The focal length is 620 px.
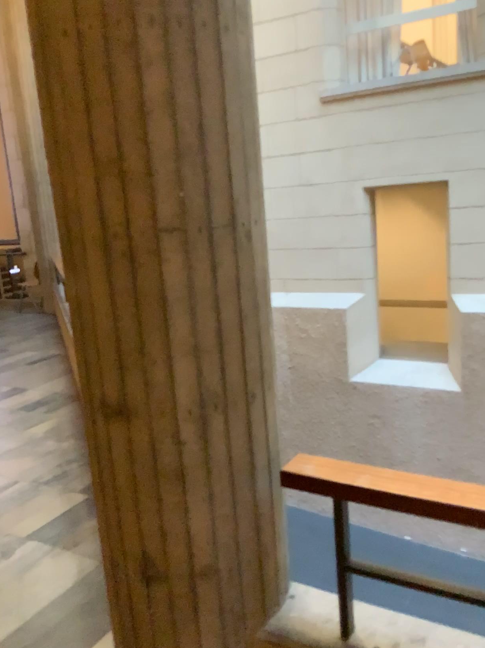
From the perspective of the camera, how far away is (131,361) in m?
1.46

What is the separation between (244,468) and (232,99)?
891mm

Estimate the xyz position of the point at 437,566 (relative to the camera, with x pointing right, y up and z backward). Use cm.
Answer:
(48, -59, -154)

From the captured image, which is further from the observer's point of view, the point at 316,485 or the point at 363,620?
the point at 363,620

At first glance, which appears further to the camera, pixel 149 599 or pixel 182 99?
pixel 149 599

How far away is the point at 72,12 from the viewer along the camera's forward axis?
1.32 metres

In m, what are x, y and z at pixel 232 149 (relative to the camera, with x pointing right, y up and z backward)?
(-0.02, 0.40, -1.44)

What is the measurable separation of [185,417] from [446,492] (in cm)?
61

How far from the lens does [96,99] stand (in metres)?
1.34

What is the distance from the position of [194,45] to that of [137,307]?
590mm

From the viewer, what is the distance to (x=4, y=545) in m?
3.02

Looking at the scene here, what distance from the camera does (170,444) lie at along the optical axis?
1496 millimetres

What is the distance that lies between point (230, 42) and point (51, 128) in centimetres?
46

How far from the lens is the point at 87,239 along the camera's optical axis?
4.71ft

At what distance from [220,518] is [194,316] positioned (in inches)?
20.4

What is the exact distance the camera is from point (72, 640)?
2329 mm

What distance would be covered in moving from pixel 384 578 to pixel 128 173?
1143 mm

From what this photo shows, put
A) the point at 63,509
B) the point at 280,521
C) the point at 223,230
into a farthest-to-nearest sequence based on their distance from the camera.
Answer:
1. the point at 63,509
2. the point at 280,521
3. the point at 223,230

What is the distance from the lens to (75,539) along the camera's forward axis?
301cm

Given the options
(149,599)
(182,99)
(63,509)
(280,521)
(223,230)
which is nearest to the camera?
(182,99)

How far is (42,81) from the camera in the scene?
142 centimetres

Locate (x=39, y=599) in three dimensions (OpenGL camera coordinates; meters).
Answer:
(-0.84, -1.14, -2.58)
